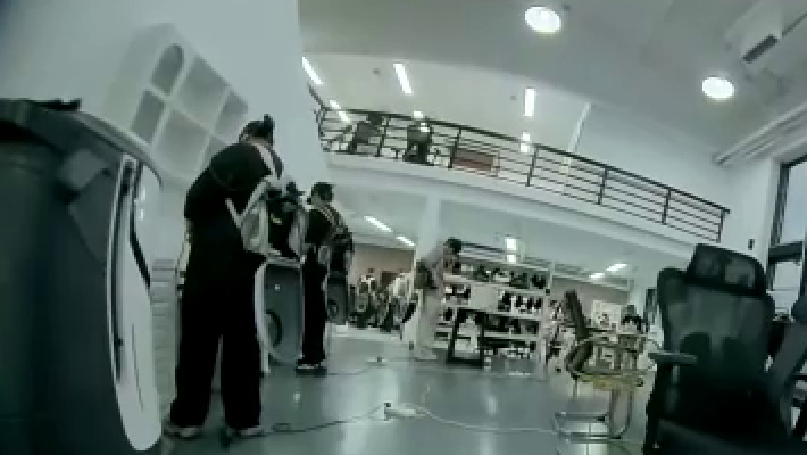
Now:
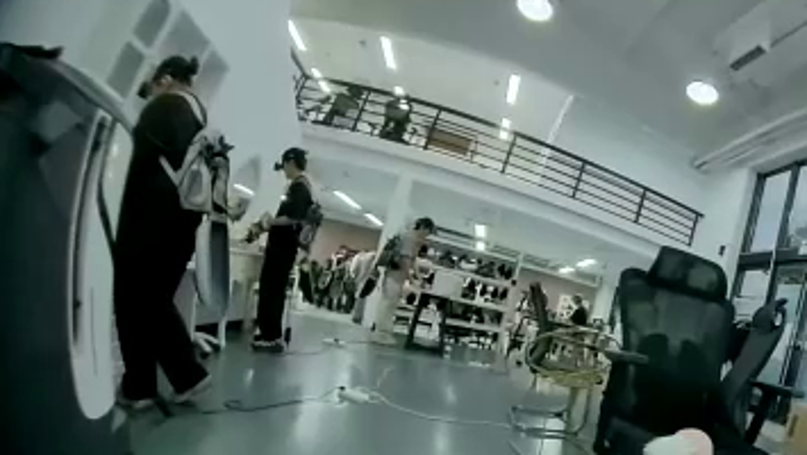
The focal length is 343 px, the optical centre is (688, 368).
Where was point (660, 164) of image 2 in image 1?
[682, 163]
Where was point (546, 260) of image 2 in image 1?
[577, 267]
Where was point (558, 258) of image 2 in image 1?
[588, 264]
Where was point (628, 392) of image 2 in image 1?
[671, 392]
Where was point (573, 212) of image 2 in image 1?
[601, 218]
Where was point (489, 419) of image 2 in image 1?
[533, 427]
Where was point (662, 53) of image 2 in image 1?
[674, 52]
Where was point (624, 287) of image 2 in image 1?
[660, 288]
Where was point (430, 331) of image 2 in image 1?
[469, 344]
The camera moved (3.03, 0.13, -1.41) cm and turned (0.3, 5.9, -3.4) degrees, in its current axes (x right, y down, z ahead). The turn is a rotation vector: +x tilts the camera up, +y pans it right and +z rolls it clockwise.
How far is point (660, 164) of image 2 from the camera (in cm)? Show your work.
In image 1: (682, 163)
Lens distortion: too large to triangulate
Depth ~ 607.6 cm
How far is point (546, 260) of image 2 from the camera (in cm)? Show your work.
In image 1: (577, 267)
Lens distortion: too large to triangulate
Depth ~ 609.2 cm
